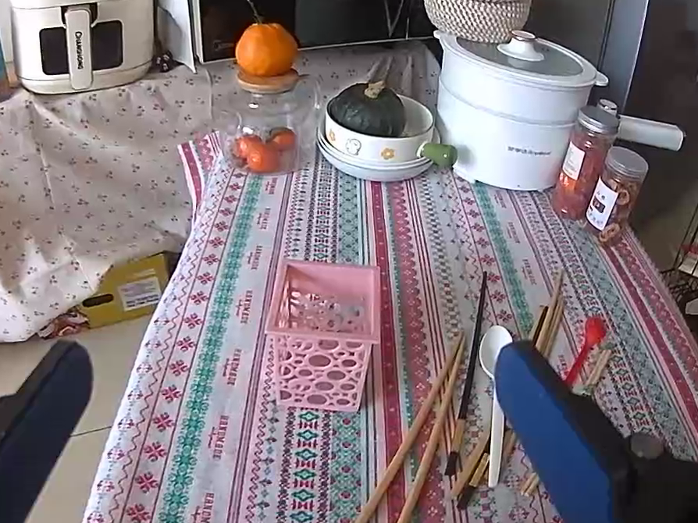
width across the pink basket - 7cm
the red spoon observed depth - 41cm
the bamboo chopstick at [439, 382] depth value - 38cm
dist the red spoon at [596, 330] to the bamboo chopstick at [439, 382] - 19cm
